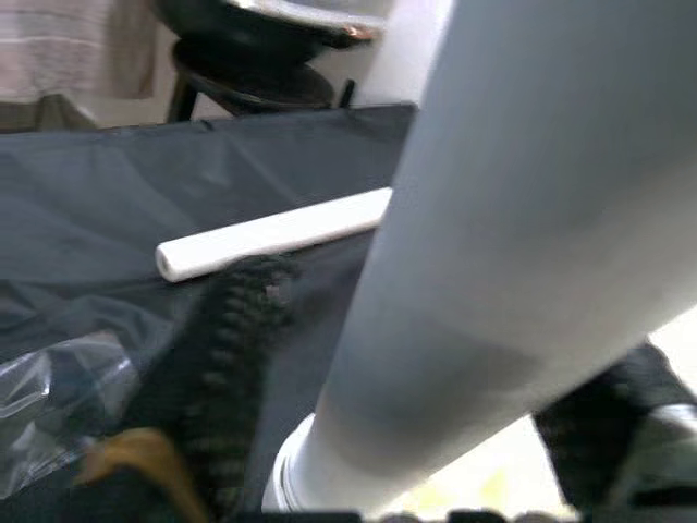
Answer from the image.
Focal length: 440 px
<question>Quick one: depth of the leg seen at (489,241) (centimetres)? Digits only.</question>
<answer>5.7</answer>
<question>I want to know how far the spot at (107,170) is from the camera. Report lengths in centimetres. Digits only.</question>
<answer>36.1</answer>
<question>Estimate the camera's range to the spot at (636,377). Report lengths in centimetres. Digits only.</question>
<answer>6.5</answer>
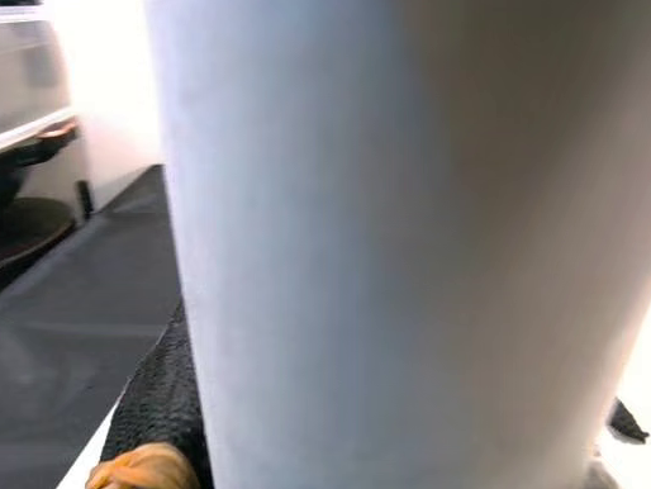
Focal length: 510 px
<question>Quick one: depth of the upright white leg seen at (424,241) (centimetres)? Digits only.</question>
<answer>4.6</answer>
<question>I want to know how far the spot at (53,413) is from the camera. Report lengths in centimetres. Digits only.</question>
<answer>30.4</answer>
<question>Estimate the camera's range to the spot at (196,151). Report lengths in centimetres. Digits only.</question>
<answer>4.9</answer>
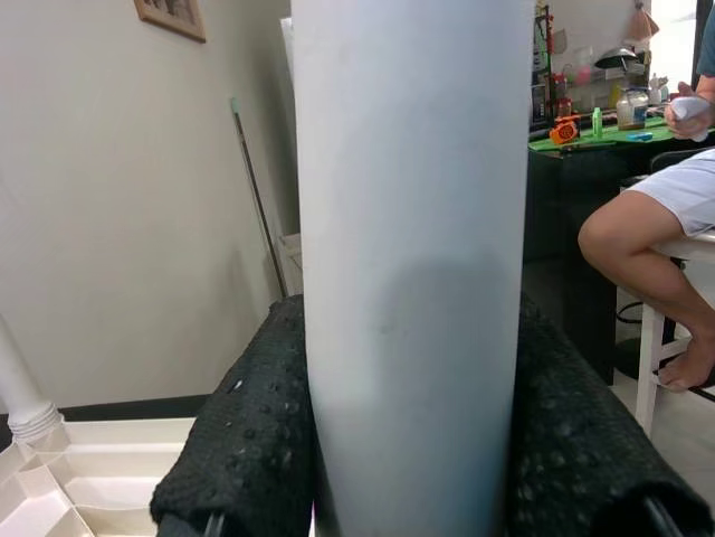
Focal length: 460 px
<question>Quick one: depth of the upright white table leg seen at (407,224) (centimetres)? Digits only.</question>
<answer>5.5</answer>
<question>I want to know how far the spot at (470,478) is from the camera. Report lengths in centimetres. Digits only.</question>
<answer>6.1</answer>
<question>Estimate the camera's range to the spot at (470,492). Report lengths in centimetres. Digits only.</question>
<answer>6.1</answer>
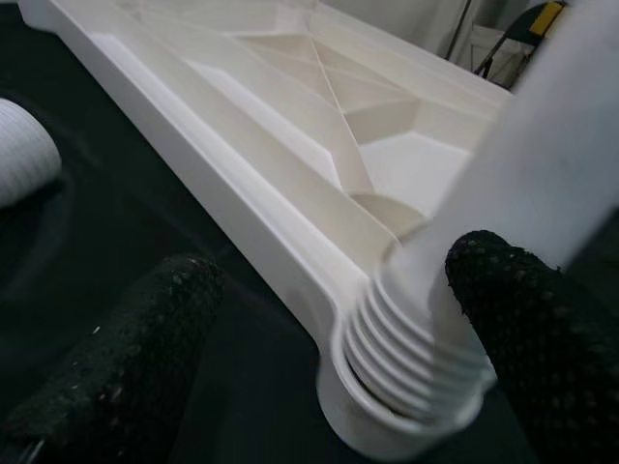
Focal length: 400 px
<question>Quick one: depth of the spot at (18,341) (centimetres)? Digits only.</question>
<answer>15.9</answer>
<question>I want to know how far the spot at (205,311) is from the camera. Report lengths in centimetres. Digits only.</question>
<answer>8.9</answer>
<question>Estimate the camera's range to the ribbed socket collar seen at (407,358). Report lengths in centimetres. Digits only.</question>
<answer>11.3</answer>
